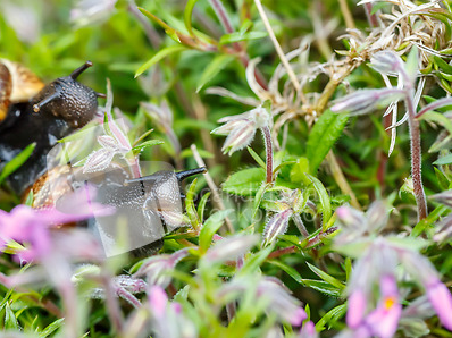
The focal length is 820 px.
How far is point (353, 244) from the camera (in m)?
0.089
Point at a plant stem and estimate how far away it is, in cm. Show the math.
Pixel: (416, 159)
Opposite edges: (409, 95), (421, 219)
Apparent span = sqrt((421 - 409)**2 + (219 - 95)**2) = 125 px
Actual span ~ 1.6 cm
Depth = focal length * actual span / apparent span = 820 * 1.6 / 125 = 10.5 cm
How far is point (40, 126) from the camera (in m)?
0.142
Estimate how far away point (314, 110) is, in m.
0.129
